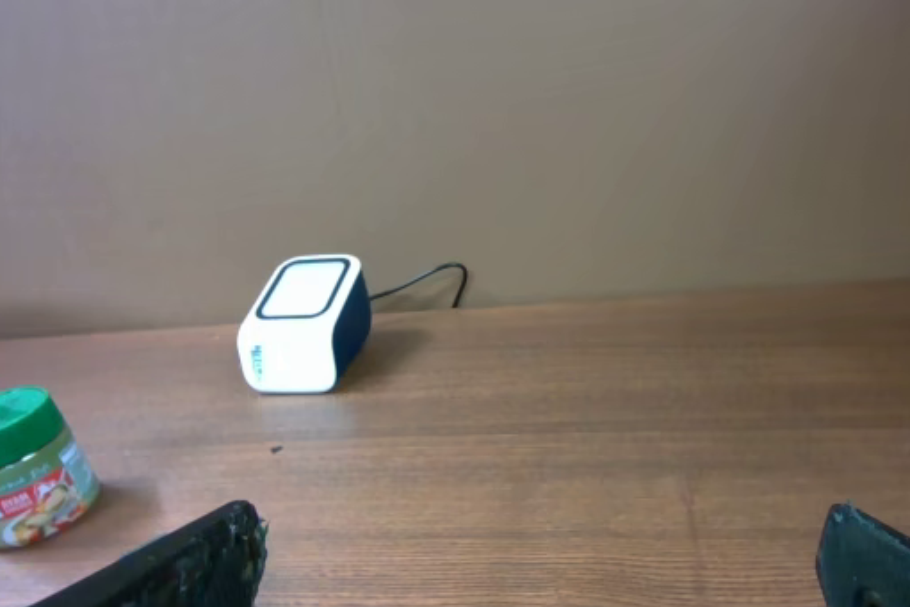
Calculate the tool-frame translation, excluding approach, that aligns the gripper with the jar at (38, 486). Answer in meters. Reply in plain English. In the gripper frame, pointing the fingers straight at the jar at (38, 486) calls for a shift of 0.315 meters left and 0.172 meters down.
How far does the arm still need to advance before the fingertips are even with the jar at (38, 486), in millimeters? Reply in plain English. The forward offset of the jar at (38, 486) from the gripper's fingertips along the tool axis is 207 millimeters.
